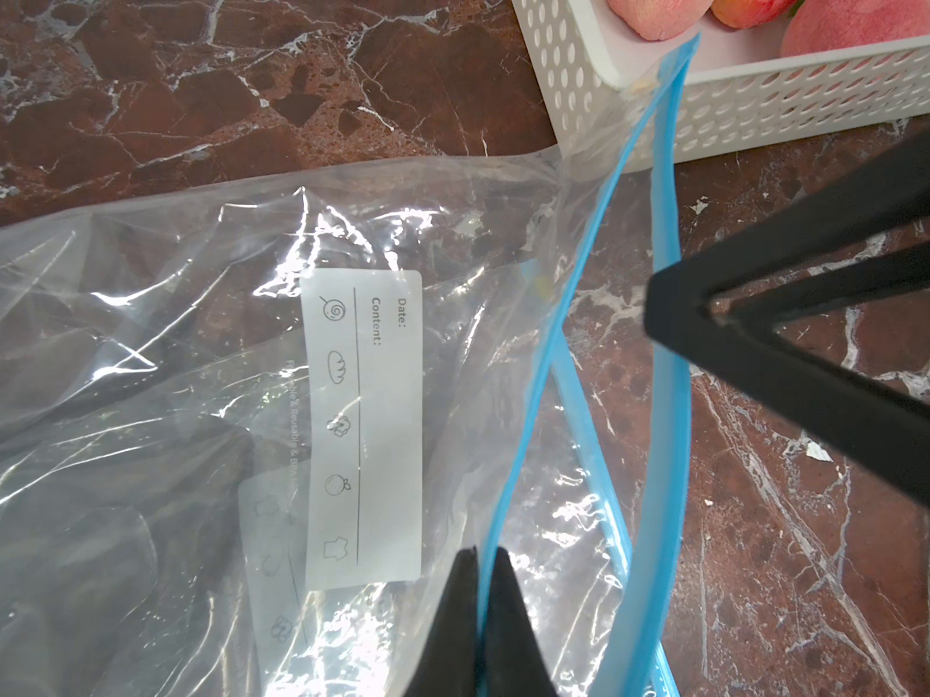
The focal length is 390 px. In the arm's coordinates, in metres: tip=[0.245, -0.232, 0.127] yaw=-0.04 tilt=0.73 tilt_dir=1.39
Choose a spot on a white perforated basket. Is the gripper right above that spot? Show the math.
White perforated basket: at (757, 100)
Going straight down, the gripper lands at: (456, 506)
Error right in the picture ≈ 0.159 m
Error up in the picture ≈ 0.200 m
Picture right, in the arm's axes = (cos(yaw), sin(yaw)) = (cos(-0.04), sin(-0.04)) = (0.999, -0.040)
Picture up, in the arm's axes = (-sin(yaw), cos(yaw)) = (0.040, 0.999)
Move = error right · picture right + error up · picture up = 0.159 · (0.999, -0.040) + 0.200 · (0.040, 0.999) = (0.167, 0.193) m
New position = tip + move = (0.245, -0.232) + (0.167, 0.193) = (0.412, -0.039) m
Length of the move = √(0.167² + 0.193²) = 0.255 m
Lined up (within 0.02 m)? 0.255 ≥ 0.02, so no
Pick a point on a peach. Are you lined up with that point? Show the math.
Peach: at (830, 25)
Going straight down, the gripper lands at: (456, 506)
Error right in the picture ≈ 0.224 m
Error up in the picture ≈ 0.262 m
Picture right, in the arm's axes = (cos(yaw), sin(yaw)) = (cos(-0.04), sin(-0.04)) = (0.999, -0.040)
Picture up, in the arm's axes = (-sin(yaw), cos(yaw)) = (0.040, 0.999)
Move = error right · picture right + error up · picture up = 0.224 · (0.999, -0.040) + 0.262 · (0.040, 0.999) = (0.234, 0.253) m
New position = tip + move = (0.245, -0.232) + (0.234, 0.253) = (0.479, 0.021) m
Length of the move = √(0.234² + 0.253²) = 0.345 m
Lined up (within 0.02 m)? 0.345 ≥ 0.02, so no
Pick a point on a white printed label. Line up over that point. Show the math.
White printed label: at (381, 485)
Going straight down, the gripper lands at: (456, 506)
Error right in the picture ≈ -0.039 m
Error up in the picture ≈ 0.010 m
Picture right, in the arm's axes = (cos(yaw), sin(yaw)) = (cos(-0.04), sin(-0.04)) = (0.999, -0.040)
Picture up, in the arm's axes = (-sin(yaw), cos(yaw)) = (0.040, 0.999)
Move = error right · picture right + error up · picture up = -0.039 · (0.999, -0.040) + 0.010 · (0.040, 0.999) = (-0.039, 0.012) m
New position = tip + move = (0.245, -0.232) + (-0.039, 0.012) = (0.206, -0.220) m
Length of the move = √((-0.039)² + 0.012²) = 0.041 m
Lined up before moving (within 0.02 m)? 0.041 ≥ 0.02, so no
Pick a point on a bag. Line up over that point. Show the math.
Bag: at (141, 364)
Going straight down, the gripper lands at: (456, 506)
Error right in the picture ≈ -0.168 m
Error up in the picture ≈ 0.069 m
Picture right, in the arm's axes = (cos(yaw), sin(yaw)) = (cos(-0.04), sin(-0.04)) = (0.999, -0.040)
Picture up, in the arm's axes = (-sin(yaw), cos(yaw)) = (0.040, 0.999)
Move = error right · picture right + error up · picture up = -0.168 · (0.999, -0.040) + 0.069 · (0.040, 0.999) = (-0.165, 0.076) m
New position = tip + move = (0.245, -0.232) + (-0.165, 0.076) = (0.080, -0.156) m
Length of the move = √((-0.165)² + 0.076²) = 0.182 m
Lined up before moving (within 0.02 m)? 0.182 ≥ 0.02, so no
